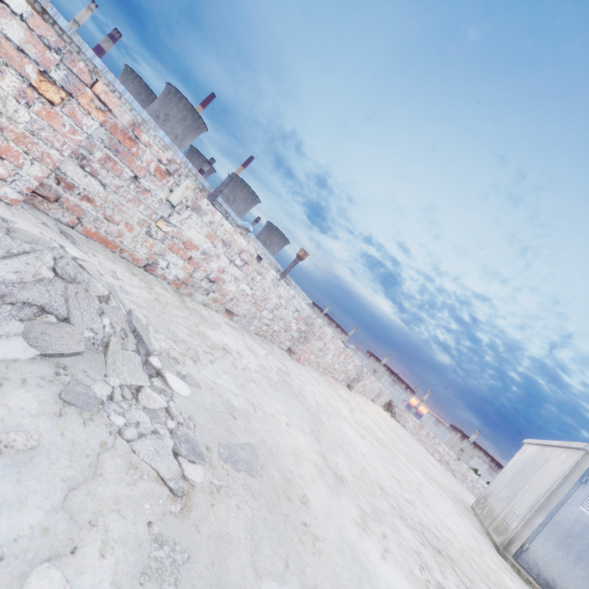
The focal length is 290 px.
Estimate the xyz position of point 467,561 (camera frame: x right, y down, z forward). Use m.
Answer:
(1.65, 2.55, 2.81)

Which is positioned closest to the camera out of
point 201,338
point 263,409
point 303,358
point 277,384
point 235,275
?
point 263,409

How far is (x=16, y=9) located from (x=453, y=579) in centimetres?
405

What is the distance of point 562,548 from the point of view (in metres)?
4.53

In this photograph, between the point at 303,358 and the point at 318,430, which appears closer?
the point at 318,430

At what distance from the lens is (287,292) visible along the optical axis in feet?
13.1

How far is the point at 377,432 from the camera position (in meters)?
5.68

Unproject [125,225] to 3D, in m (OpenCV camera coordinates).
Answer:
(-1.25, -0.51, 2.18)

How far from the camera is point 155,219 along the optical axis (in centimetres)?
230

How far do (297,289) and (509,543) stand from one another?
115 ft

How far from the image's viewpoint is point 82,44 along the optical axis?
14.6 meters

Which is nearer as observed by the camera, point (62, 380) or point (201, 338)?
point (62, 380)

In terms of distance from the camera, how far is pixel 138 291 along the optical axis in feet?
6.52

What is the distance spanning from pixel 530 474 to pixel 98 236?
843 cm

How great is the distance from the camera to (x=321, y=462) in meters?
2.00

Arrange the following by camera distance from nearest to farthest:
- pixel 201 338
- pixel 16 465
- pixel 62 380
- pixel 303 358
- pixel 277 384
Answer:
pixel 16 465 → pixel 62 380 → pixel 201 338 → pixel 277 384 → pixel 303 358

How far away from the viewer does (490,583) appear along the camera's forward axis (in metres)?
2.80

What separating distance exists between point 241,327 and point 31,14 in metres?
3.02

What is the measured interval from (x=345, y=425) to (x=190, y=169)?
73.1 ft

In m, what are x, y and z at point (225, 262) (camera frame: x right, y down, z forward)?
(-0.71, -0.32, 3.00)

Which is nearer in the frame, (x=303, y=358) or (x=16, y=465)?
(x=16, y=465)

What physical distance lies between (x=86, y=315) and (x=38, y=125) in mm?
1125

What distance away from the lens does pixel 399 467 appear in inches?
170
